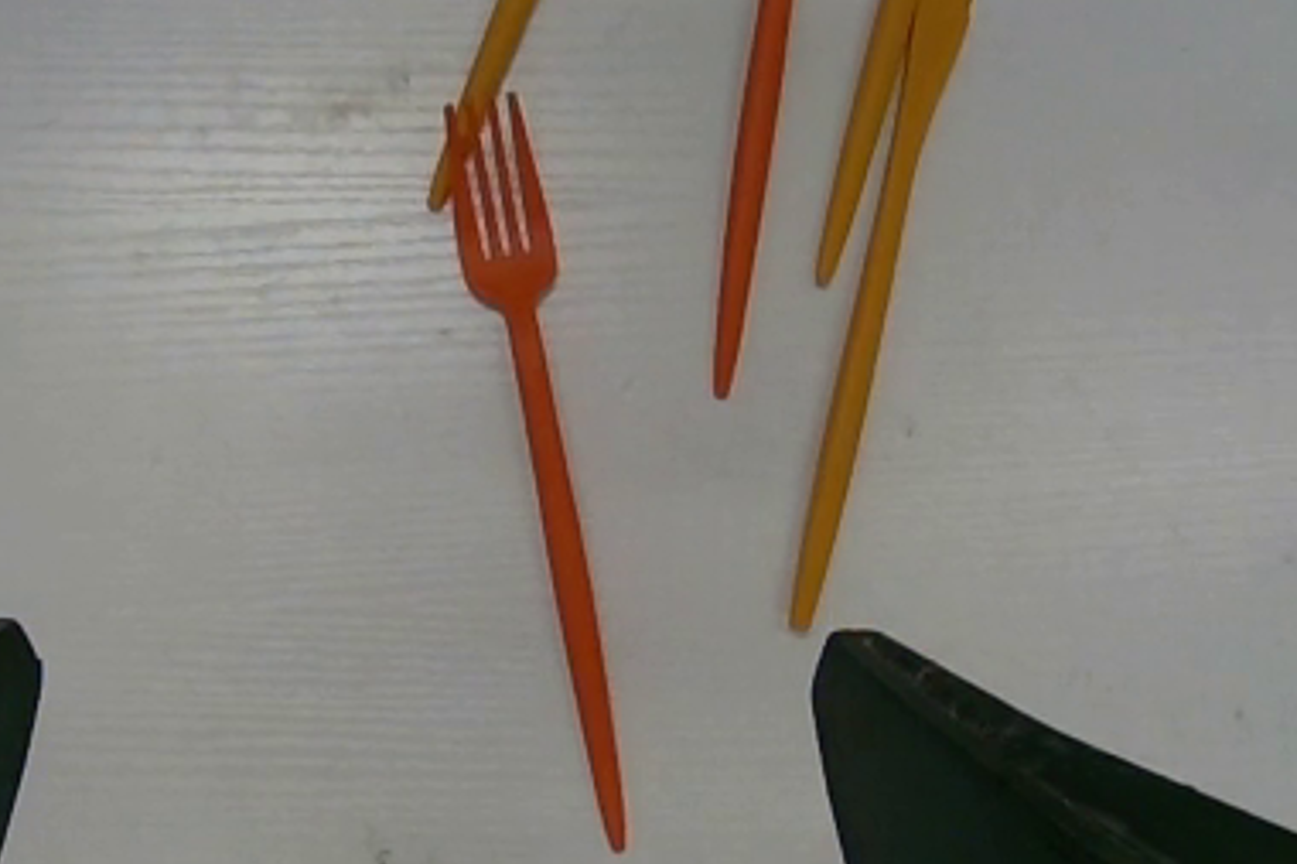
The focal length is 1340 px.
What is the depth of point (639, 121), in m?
0.319
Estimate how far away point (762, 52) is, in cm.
31.5
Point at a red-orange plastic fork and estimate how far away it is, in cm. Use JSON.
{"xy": [537, 449], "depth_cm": 31.1}
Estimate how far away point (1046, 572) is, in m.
0.311
